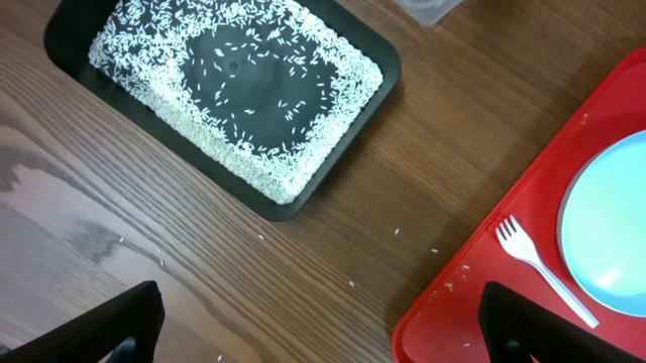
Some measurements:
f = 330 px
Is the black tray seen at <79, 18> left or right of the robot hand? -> left
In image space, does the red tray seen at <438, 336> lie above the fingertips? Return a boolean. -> false
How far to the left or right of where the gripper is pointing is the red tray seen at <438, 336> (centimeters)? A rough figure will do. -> 12 centimeters to the right
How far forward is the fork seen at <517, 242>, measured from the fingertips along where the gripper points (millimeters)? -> approx. 197 millimeters
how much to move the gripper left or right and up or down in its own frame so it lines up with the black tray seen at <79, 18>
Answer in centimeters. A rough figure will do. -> 22 centimeters to the left and 8 centimeters up
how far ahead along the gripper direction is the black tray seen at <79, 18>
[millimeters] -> approx. 259 millimeters
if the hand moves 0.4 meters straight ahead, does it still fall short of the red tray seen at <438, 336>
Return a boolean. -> false
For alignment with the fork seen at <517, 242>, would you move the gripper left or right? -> right
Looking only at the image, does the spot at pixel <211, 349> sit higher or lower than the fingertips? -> lower
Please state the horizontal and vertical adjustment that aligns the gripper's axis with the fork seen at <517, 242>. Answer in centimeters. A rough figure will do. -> 20 centimeters to the right and 13 centimeters down
